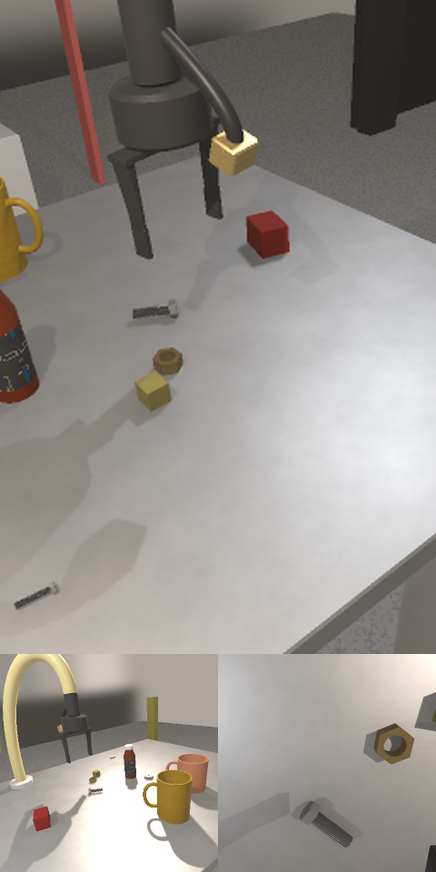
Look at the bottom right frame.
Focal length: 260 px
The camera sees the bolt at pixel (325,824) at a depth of 22 cm.
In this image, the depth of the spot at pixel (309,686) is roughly 20 cm.
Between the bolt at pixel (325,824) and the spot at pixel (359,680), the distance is 12 cm.
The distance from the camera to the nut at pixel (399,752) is 21 cm.
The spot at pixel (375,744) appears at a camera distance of 21 cm.
